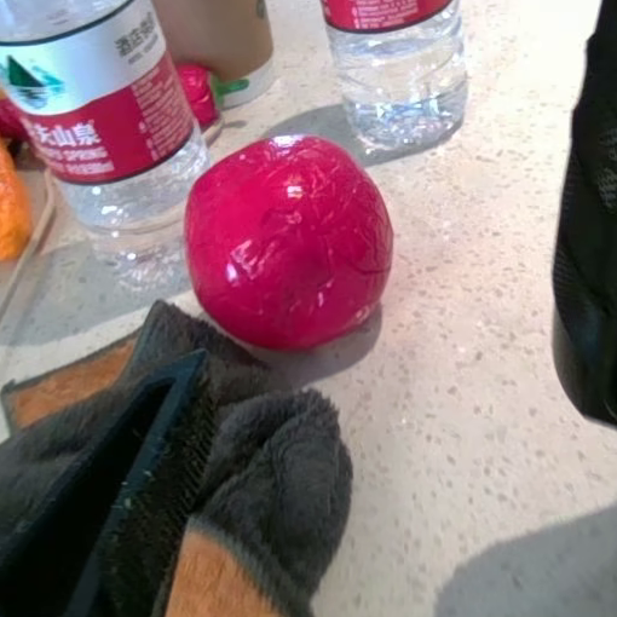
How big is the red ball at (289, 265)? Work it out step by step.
Actual size ≈ 7.7 cm
Endpoints: (289, 136), (289, 349)
Size in pixels = 349 − 136 = 213 px
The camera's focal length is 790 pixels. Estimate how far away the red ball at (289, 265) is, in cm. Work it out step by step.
Distance from the camera = focal length × actual size ÷ size in pixels = 790 × 7.7 ÷ 213 = 28.6 cm
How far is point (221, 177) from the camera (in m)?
0.28
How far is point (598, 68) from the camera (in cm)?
13.7
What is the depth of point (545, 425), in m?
0.28
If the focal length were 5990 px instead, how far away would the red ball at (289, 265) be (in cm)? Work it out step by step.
Distance from the camera = focal length × actual size ÷ size in pixels = 5990 × 7.7 ÷ 213 = 216.5 cm
